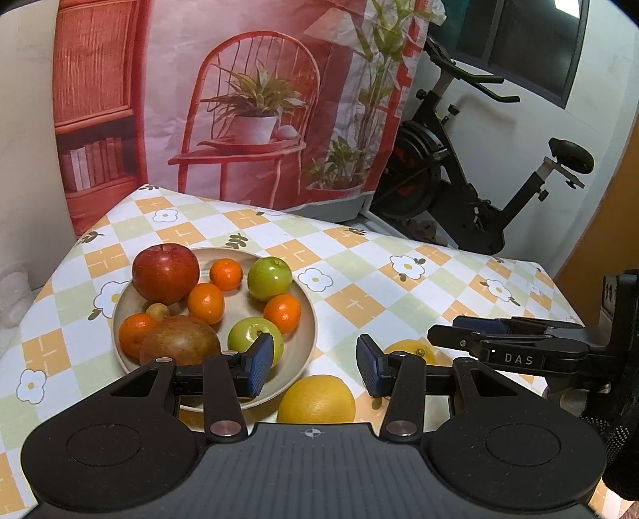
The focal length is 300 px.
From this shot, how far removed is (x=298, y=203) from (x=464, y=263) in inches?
28.61

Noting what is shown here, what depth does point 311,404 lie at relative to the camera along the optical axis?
0.19 meters

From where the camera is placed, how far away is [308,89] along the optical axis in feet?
2.58

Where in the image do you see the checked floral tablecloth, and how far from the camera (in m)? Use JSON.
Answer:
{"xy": [360, 304], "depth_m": 0.355}

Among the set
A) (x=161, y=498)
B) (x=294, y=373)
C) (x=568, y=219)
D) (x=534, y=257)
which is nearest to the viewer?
(x=161, y=498)

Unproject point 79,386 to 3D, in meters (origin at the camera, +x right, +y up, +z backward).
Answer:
(-0.208, -0.104, -0.189)

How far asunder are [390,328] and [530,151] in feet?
4.43

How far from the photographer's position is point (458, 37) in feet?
3.93

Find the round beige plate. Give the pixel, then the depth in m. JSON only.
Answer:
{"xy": [308, 319], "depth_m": 0.291}

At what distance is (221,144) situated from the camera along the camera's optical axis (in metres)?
0.73

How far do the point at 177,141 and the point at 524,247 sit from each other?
1.56 m

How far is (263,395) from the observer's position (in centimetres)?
22.6

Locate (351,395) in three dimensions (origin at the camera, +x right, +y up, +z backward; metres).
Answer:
(0.029, -0.095, -0.212)

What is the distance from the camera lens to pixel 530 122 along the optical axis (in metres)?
1.00

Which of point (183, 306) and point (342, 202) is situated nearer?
point (183, 306)

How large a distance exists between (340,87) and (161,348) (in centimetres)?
96.6

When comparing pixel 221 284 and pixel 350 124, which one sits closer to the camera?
pixel 221 284

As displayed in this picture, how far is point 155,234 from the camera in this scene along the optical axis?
1.220 ft

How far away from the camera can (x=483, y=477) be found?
4.0cm
